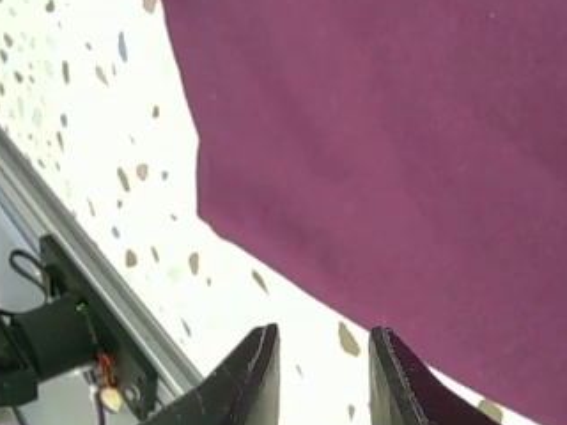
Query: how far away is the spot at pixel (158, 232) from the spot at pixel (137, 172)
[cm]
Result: 4.4 cm
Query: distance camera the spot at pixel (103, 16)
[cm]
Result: 46.4 cm
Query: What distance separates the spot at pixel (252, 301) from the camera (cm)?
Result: 41.4 cm
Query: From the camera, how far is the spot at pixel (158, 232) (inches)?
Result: 19.3 in
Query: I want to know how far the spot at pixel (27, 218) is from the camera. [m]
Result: 0.713 m
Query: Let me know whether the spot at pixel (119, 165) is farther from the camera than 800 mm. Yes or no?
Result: no
